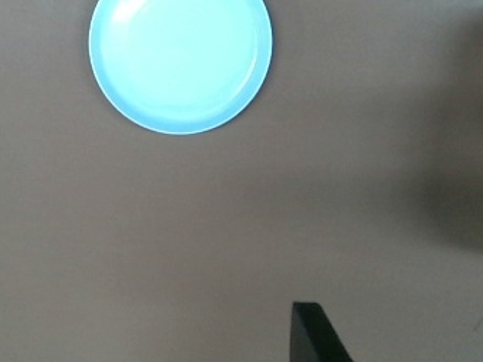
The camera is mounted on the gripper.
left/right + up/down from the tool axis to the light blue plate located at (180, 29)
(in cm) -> 2.9 centimetres to the right / 12.2 centimetres up
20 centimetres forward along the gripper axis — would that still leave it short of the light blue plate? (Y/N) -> Y
